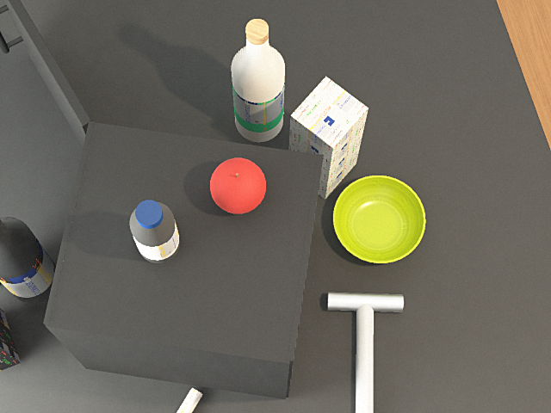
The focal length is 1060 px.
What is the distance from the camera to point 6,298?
5.156ft

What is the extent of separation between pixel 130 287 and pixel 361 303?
407mm

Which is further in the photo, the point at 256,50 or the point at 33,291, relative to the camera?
the point at 33,291

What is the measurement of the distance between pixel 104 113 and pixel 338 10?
416 mm

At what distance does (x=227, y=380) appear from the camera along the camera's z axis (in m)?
1.442

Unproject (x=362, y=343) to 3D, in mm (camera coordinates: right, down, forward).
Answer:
(127, 199, 1528)

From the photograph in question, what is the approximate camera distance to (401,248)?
1.584m

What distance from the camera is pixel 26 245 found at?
4.564 feet

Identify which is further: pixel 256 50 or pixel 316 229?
pixel 316 229

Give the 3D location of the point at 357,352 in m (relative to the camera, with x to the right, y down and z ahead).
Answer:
(0.119, 0.212, 1.530)

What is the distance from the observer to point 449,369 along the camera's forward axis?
154.2 cm

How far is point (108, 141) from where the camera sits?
133.6cm

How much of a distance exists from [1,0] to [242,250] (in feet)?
2.353

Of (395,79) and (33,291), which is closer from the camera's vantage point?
(33,291)

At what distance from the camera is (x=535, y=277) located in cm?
158.7

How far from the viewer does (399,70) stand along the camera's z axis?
1695 millimetres

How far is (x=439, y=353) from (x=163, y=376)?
40.5 centimetres
